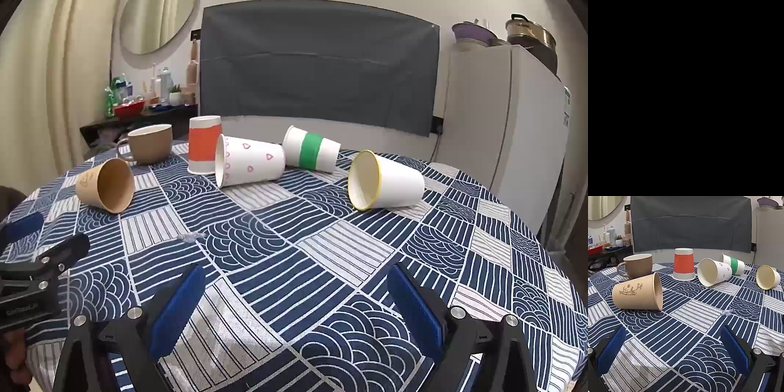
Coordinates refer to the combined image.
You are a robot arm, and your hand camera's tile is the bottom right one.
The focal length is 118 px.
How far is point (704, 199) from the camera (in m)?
0.767
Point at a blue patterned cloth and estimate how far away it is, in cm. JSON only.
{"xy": [692, 314], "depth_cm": 21.0}
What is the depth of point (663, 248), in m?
0.998
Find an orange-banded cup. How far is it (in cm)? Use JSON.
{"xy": [683, 266], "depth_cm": 33.2}
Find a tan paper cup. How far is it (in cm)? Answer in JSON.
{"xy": [637, 293], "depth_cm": 18.8}
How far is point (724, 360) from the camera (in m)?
0.121
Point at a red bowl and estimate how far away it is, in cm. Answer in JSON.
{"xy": [593, 250], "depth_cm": 74.9}
